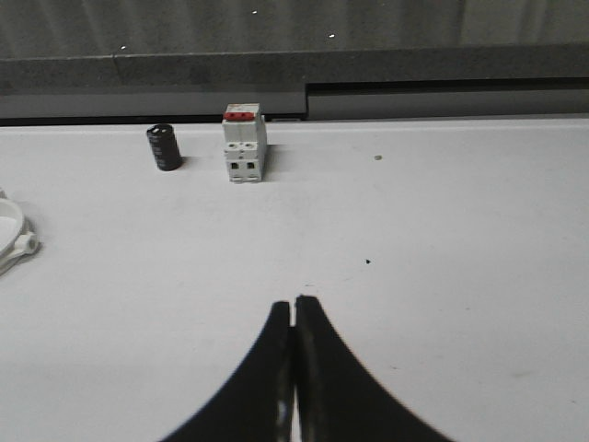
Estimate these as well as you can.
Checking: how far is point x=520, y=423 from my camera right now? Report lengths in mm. 281 millimetres
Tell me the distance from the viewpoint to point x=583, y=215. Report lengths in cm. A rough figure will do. 42 centimetres
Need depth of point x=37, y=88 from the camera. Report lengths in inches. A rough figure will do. 23 inches
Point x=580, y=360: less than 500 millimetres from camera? yes
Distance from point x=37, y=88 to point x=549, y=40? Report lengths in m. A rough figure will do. 0.62 metres
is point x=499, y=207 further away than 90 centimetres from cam no
